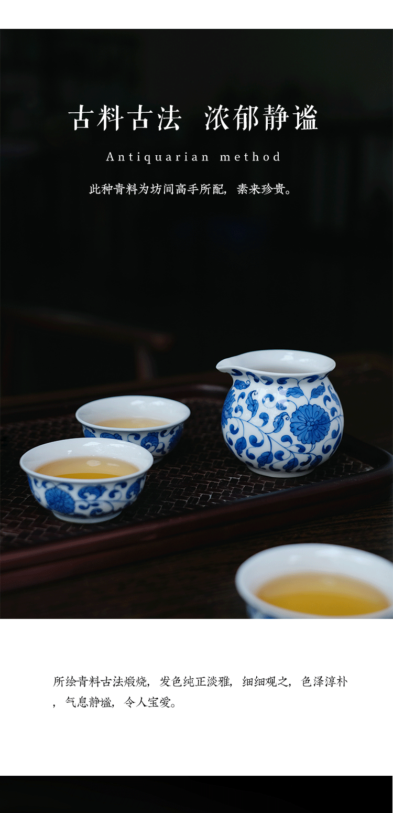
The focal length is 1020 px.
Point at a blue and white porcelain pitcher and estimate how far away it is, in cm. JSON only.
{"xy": [282, 410], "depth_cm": 56.9}
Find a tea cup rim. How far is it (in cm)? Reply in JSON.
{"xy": [139, 428], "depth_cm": 58.1}
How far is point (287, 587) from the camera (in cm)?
46.7
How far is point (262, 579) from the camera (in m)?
0.463
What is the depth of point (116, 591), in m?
0.486
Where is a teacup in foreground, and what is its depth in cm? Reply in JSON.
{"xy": [86, 477], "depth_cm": 54.0}
